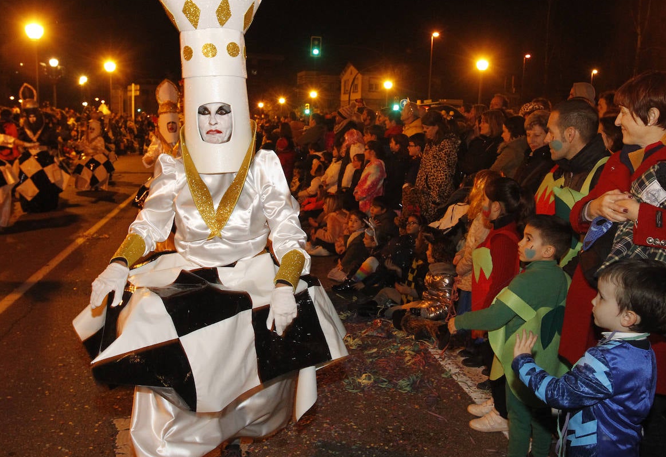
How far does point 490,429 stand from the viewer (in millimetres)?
4158

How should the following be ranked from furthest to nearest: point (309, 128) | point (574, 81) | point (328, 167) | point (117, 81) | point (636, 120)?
point (117, 81), point (574, 81), point (309, 128), point (328, 167), point (636, 120)

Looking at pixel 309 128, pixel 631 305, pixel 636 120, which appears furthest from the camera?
pixel 309 128

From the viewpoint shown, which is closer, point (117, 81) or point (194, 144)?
point (194, 144)

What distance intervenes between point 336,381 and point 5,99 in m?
64.4

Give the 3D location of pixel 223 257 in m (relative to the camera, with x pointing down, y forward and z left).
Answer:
(0.15, 3.43, 0.56)

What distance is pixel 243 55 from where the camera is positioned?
11.4 ft

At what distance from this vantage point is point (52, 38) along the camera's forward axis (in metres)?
29.4

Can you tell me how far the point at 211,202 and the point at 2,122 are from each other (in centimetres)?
1056

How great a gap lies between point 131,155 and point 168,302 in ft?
100

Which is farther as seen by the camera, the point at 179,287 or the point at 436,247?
the point at 436,247

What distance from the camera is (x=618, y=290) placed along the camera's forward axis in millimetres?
2495

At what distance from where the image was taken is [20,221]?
38.8 ft

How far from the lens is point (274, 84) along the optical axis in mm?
60021

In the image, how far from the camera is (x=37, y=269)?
8.20 meters

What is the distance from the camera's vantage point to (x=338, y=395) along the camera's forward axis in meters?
4.66

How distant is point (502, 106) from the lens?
900 cm

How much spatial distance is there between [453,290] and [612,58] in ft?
81.3

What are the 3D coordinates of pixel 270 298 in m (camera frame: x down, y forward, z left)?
(0.32, 3.12, 0.29)

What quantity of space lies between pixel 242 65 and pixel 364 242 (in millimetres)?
4367

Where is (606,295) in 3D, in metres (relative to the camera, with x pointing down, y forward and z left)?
(0.25, 2.54, -1.01)

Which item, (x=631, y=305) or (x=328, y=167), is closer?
(x=631, y=305)

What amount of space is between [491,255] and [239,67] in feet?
6.55
